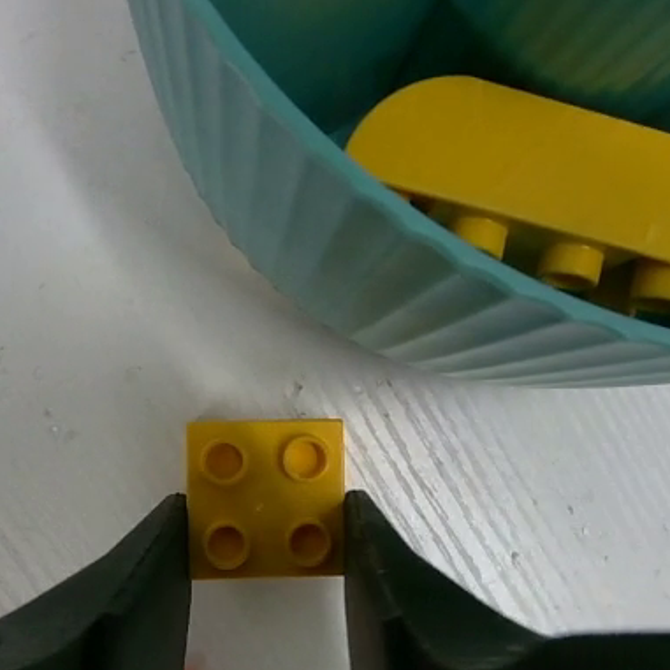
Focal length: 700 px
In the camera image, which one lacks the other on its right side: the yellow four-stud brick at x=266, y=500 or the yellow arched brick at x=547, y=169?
the yellow arched brick
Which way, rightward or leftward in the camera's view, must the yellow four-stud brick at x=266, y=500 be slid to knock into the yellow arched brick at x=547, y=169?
rightward
